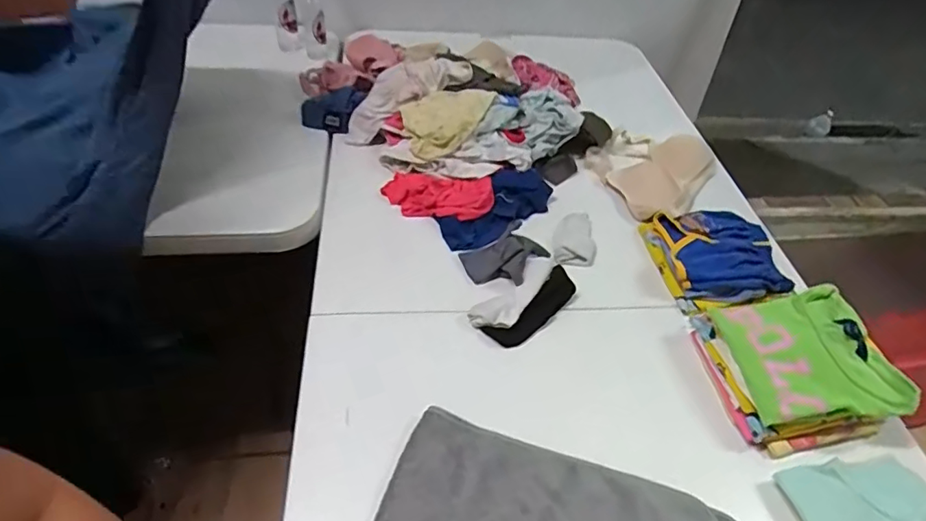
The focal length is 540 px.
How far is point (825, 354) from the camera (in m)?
0.644
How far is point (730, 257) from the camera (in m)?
0.819
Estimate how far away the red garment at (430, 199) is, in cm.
88.7
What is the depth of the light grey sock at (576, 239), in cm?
86.2
